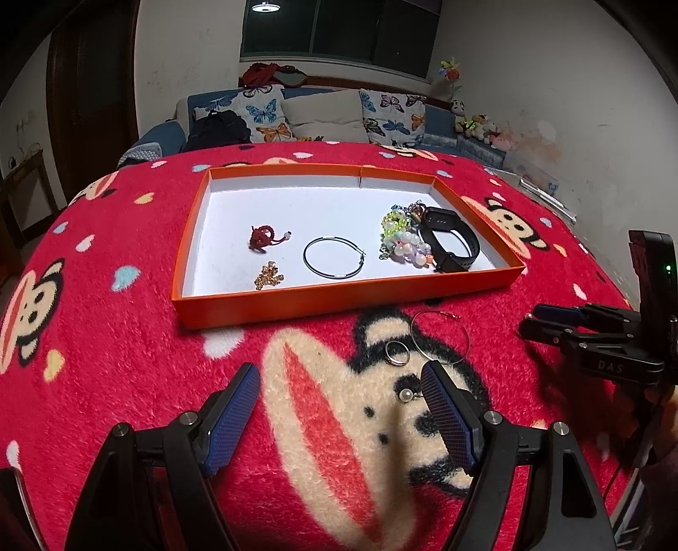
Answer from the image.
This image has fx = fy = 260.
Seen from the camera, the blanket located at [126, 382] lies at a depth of 115 mm.
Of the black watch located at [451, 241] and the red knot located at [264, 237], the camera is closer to the red knot.
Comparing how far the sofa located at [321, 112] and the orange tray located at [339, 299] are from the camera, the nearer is the orange tray.
